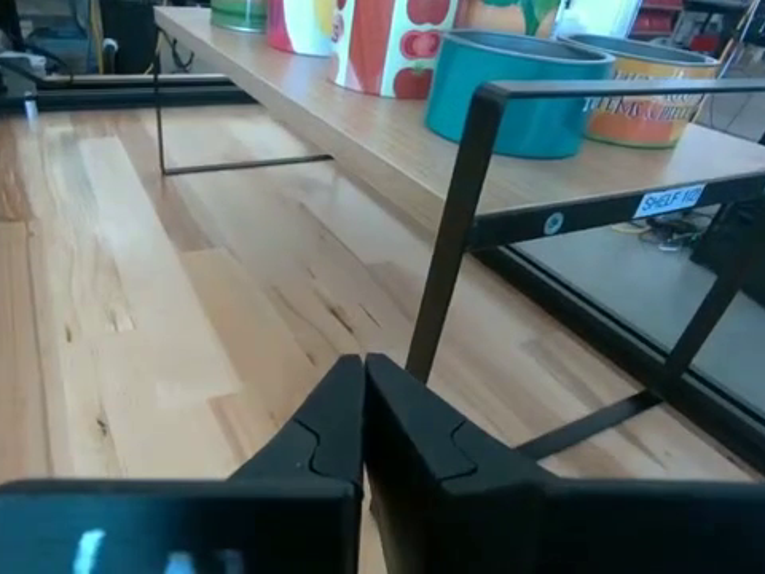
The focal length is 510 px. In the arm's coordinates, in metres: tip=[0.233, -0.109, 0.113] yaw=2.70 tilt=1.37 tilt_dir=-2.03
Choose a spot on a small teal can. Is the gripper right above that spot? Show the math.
Small teal can: pixel (485, 56)
Where the gripper would land: below the picture
Error right in the picture ≈ 0.043 m
Error up in the picture ≈ 0.105 m
Picture right, in the arm's axes = (cos(yaw), sin(yaw)) = (cos(2.70), sin(2.70)) = (-0.904, 0.427)
Picture up, in the arm's axes = (-sin(yaw), cos(yaw)) = (-0.427, -0.904)
Move = error right * picture right + error up * picture up = 0.043 * (-0.904, 0.427) + 0.105 * (-0.427, -0.904) = (-0.084, -0.077) m
Target = tip + move = (0.233, -0.109) + (-0.084, -0.077) = (0.149, -0.186) m
Length of the move = sqrt((-0.084)^2 + (-0.077)^2) = 0.114 m
Lined up (within 0.02 m)? 0.114 >= 0.02, so no
